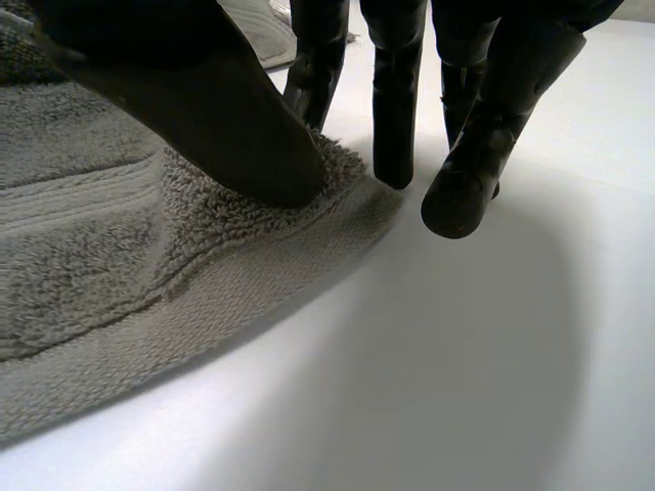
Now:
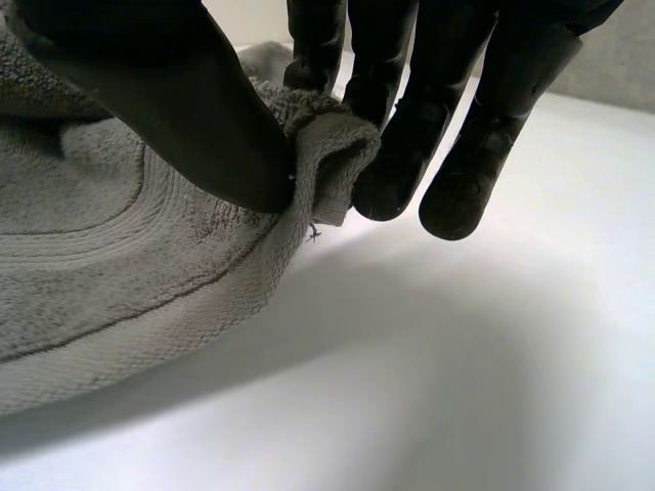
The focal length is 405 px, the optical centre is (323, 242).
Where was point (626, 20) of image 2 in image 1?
out of view
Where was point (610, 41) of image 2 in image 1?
out of view
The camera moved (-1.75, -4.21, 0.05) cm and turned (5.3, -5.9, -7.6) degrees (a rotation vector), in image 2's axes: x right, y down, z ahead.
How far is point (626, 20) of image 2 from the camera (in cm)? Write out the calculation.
Match in image 1: out of view, so can't triangulate
Depth ≈ 53.9 cm
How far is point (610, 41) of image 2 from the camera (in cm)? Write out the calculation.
Match in image 1: out of view, so can't triangulate
Depth ≈ 55.8 cm
